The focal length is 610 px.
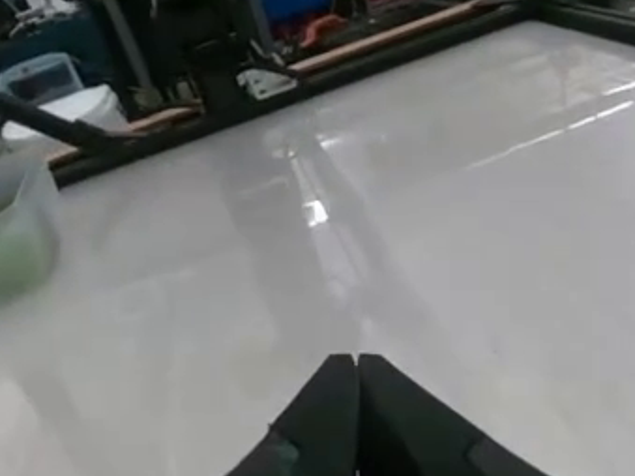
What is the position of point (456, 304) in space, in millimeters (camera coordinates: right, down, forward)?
(72, 35, 316)

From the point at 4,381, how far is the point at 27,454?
83 mm

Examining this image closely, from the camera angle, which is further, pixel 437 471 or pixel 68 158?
pixel 68 158

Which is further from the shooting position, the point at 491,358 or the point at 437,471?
the point at 491,358

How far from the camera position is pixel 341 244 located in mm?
401

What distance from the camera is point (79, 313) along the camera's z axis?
1.383 ft

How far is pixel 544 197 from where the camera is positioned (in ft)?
1.246

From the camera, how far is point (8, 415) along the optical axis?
1.115 feet

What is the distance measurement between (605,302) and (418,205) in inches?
6.14

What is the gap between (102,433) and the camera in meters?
0.305

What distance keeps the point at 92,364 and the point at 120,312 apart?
5.2 cm

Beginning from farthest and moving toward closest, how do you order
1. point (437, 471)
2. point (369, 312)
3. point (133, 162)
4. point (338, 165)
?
1. point (133, 162)
2. point (338, 165)
3. point (369, 312)
4. point (437, 471)

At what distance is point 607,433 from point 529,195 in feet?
0.625

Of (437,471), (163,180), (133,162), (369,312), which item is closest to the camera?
(437,471)

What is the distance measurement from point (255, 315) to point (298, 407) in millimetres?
282

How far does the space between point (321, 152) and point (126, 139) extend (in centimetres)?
26.3

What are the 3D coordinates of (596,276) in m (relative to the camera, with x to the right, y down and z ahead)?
(0.139, 0.019, 0.305)

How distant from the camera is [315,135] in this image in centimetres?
59.6

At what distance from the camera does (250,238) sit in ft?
1.458

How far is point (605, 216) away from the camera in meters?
0.346

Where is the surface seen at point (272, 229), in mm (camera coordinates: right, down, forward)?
(-33, -6, 449)

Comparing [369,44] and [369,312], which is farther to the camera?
[369,44]

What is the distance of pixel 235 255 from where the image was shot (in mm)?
428
